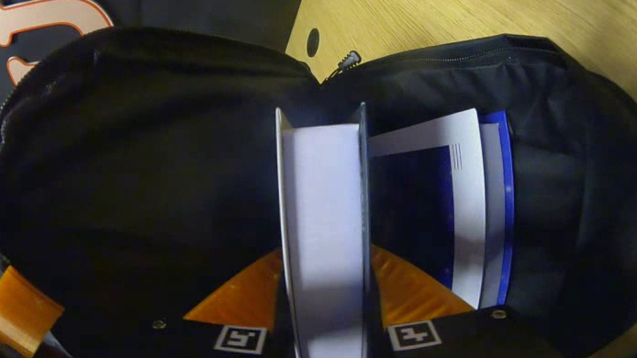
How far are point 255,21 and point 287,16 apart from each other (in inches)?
2.83

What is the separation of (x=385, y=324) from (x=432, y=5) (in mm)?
275

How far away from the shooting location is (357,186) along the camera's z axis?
0.116 metres

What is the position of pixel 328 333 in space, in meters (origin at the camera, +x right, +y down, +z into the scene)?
(0.004, 0.079, 0.115)

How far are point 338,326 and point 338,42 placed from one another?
1.316ft

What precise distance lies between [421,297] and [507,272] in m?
0.094

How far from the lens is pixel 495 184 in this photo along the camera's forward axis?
0.485 ft

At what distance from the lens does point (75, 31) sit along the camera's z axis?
0.340m

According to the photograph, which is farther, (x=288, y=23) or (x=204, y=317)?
(x=288, y=23)

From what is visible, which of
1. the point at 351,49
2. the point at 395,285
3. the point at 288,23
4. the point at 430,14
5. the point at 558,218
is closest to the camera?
the point at 395,285

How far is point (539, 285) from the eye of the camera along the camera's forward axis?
5.34 inches

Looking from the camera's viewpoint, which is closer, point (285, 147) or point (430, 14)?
point (285, 147)

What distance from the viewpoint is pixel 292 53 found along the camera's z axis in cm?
57.6

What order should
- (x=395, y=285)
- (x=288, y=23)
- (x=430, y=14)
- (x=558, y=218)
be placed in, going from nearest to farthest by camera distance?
(x=395, y=285) < (x=558, y=218) < (x=430, y=14) < (x=288, y=23)

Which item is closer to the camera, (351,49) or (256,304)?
(256,304)

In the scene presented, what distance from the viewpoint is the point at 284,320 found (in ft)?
0.289

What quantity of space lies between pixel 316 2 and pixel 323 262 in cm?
50.5

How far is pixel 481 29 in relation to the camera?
174 millimetres

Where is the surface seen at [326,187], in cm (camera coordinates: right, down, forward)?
(0.3, 0.4, 11.7)

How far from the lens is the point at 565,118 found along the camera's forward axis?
121mm

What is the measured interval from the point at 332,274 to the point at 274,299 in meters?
0.026

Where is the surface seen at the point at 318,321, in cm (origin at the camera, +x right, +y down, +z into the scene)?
(0.0, 7.1, 11.5)

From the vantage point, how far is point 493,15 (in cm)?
15.9
